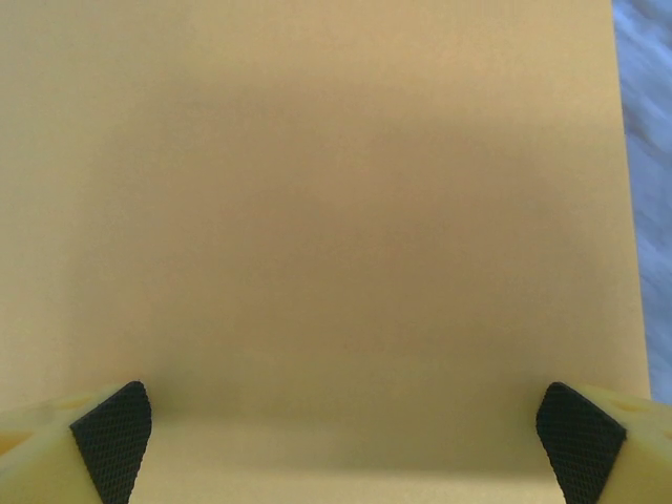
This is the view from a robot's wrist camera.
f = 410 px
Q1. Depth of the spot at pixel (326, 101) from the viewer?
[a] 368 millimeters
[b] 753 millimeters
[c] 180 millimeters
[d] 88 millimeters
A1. [d] 88 millimeters

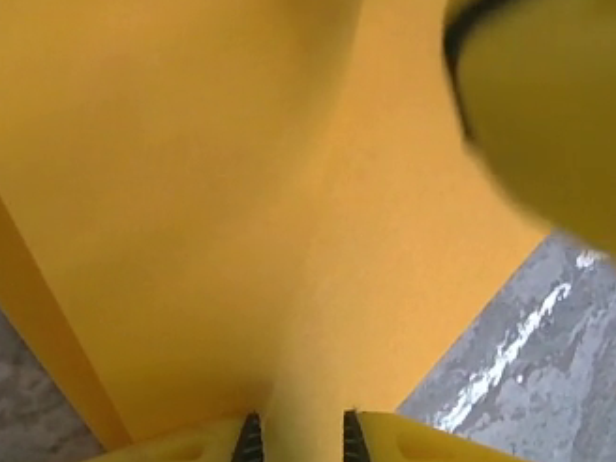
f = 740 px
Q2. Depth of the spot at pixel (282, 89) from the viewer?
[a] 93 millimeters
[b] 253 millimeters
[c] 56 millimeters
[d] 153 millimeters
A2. [a] 93 millimeters

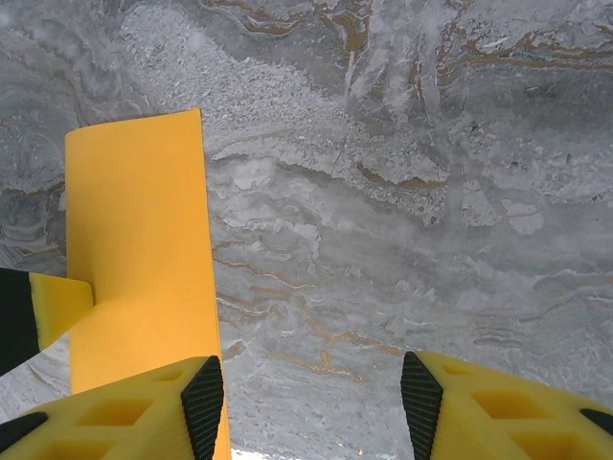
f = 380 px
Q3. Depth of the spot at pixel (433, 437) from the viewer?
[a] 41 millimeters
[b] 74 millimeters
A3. [b] 74 millimeters

